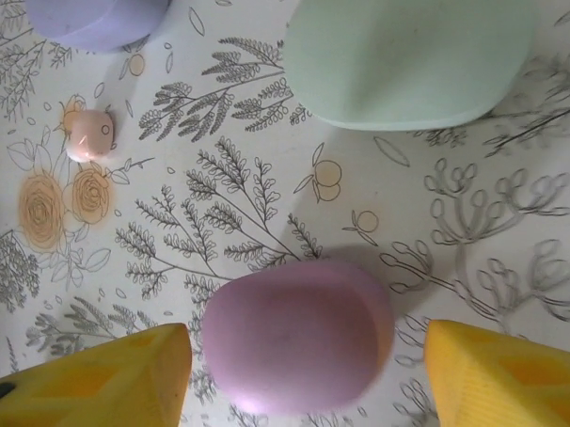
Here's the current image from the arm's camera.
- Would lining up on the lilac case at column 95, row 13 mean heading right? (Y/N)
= N.
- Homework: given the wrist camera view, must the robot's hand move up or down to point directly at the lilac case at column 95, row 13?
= up
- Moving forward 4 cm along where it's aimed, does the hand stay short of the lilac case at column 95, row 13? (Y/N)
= Y.
